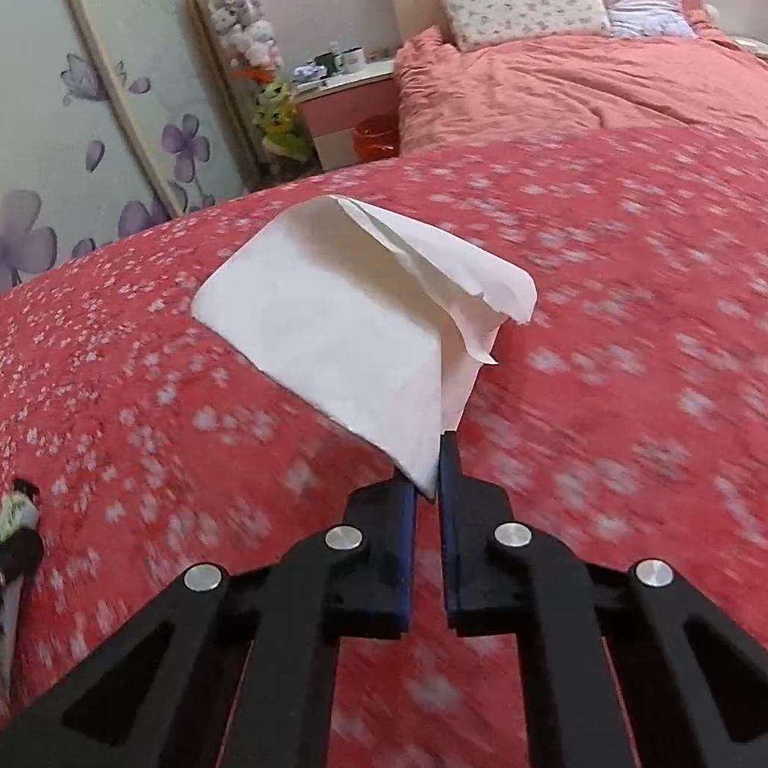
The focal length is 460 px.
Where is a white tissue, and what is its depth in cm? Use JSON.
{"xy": [374, 312], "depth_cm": 11.5}
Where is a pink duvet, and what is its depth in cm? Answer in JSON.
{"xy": [566, 83], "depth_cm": 111.7}
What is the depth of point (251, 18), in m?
1.444
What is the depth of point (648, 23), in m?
1.398
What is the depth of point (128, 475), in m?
0.164
